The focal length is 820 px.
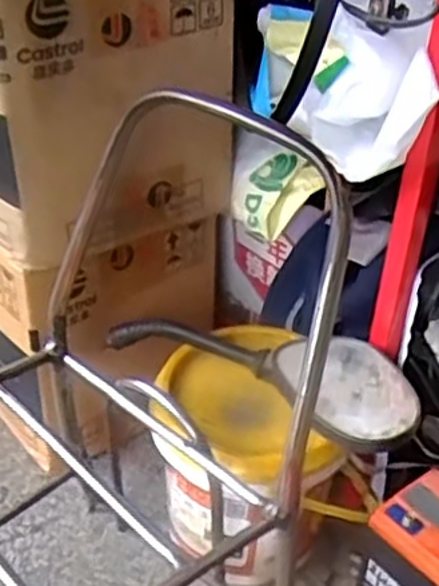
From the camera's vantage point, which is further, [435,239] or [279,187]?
[279,187]

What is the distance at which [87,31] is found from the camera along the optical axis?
594 millimetres

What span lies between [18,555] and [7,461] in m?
0.11

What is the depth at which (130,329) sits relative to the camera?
2.488 feet

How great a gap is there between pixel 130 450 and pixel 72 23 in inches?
17.34

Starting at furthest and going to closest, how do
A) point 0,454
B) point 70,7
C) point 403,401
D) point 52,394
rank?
point 0,454 → point 52,394 → point 403,401 → point 70,7

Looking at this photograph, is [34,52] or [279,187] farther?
[279,187]

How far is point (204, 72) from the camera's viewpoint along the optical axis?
26.46 inches

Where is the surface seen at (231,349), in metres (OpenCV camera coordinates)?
(0.011, 0.050, 0.730)

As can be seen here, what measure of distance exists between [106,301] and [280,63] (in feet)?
0.87

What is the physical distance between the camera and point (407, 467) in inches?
27.86

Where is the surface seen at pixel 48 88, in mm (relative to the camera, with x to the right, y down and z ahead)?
(-123, -148, 602)

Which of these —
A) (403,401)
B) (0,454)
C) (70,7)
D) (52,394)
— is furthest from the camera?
(0,454)

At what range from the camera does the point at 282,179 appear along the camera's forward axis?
75.0cm

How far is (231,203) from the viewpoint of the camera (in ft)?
2.53

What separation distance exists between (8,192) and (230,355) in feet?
0.76

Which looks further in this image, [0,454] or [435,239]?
[0,454]

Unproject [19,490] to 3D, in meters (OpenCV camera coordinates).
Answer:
(-0.194, 0.192, 0.820)

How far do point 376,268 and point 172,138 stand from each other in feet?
0.67

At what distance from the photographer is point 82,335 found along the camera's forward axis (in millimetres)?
767

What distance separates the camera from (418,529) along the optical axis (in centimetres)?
59.2

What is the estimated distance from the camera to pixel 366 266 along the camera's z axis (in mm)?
696

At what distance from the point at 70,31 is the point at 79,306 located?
0.835 ft
